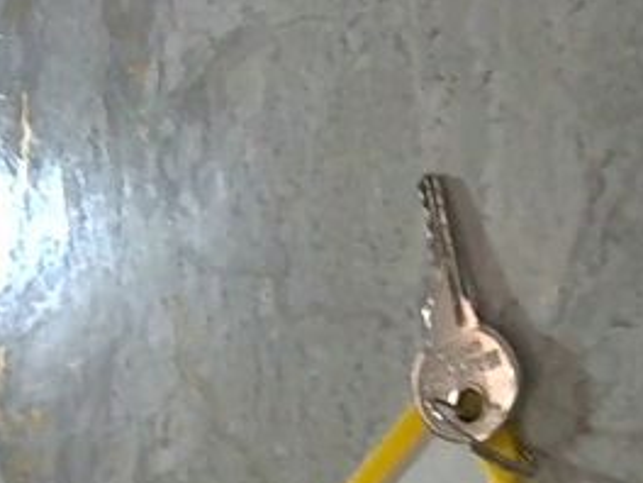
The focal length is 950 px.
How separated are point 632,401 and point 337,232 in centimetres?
6.0

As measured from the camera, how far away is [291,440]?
0.550 feet

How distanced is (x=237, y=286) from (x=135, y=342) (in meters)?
0.031

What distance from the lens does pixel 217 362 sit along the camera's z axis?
18.2 cm

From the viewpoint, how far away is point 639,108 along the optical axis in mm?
130

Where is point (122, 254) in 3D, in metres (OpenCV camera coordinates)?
(-0.041, 0.003, 0.205)

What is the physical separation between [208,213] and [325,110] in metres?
0.034

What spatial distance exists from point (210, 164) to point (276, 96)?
0.067ft

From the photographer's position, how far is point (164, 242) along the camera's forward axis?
197 millimetres

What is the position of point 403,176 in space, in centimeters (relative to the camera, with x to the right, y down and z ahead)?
(1.4, -1.1, 15.8)

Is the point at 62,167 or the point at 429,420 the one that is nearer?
the point at 429,420

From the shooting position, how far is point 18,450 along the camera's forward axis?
0.729ft

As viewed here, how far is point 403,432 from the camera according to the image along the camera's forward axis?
0.497ft

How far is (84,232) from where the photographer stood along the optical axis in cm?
21.6

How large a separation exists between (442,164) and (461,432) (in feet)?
0.138

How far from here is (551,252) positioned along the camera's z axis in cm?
13.8

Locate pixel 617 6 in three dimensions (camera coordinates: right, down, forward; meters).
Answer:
(0.043, -0.034, 0.134)

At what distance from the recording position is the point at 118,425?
0.199 metres
